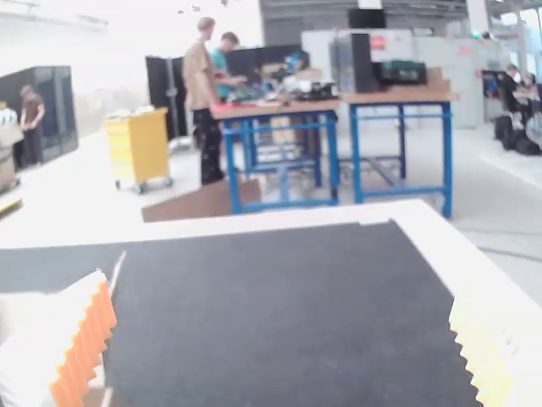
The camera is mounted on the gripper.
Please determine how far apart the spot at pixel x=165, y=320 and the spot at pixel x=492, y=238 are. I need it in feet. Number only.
9.2
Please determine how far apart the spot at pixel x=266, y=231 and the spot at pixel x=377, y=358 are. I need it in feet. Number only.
1.8
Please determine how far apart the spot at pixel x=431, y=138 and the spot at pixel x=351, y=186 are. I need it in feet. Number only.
9.0
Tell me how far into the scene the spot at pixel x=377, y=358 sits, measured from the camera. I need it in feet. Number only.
1.7
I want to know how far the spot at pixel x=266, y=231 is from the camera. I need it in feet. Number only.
3.3
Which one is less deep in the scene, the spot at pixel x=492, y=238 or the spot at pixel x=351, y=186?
spot at pixel x=492, y=238
